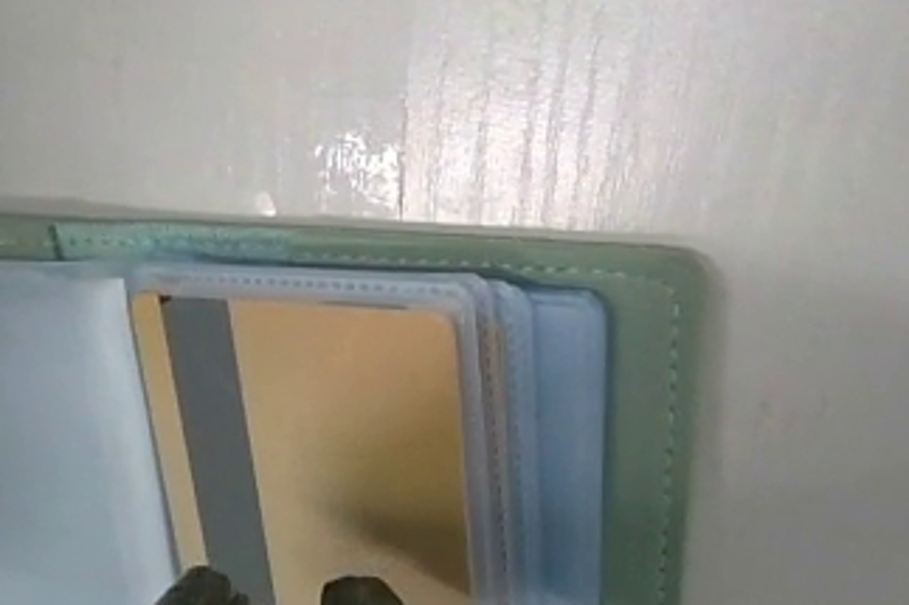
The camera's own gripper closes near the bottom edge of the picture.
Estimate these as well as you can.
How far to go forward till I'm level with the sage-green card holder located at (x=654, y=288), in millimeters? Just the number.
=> 24
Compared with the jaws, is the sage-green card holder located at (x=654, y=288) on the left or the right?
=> right
